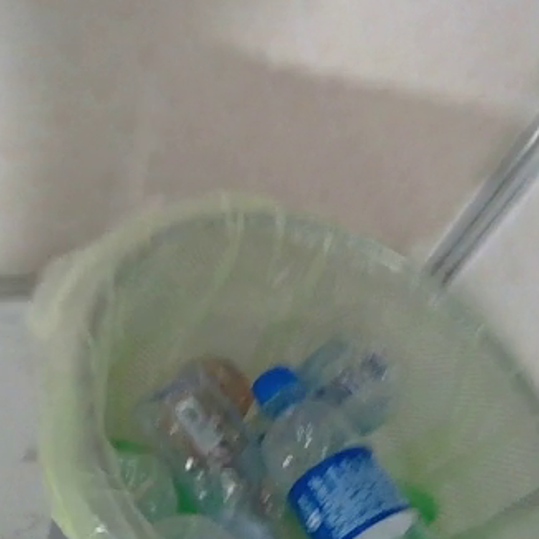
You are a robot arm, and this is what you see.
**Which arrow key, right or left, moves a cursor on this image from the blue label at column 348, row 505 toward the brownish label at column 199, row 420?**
left

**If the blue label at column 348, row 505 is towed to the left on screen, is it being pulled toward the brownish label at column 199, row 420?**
yes

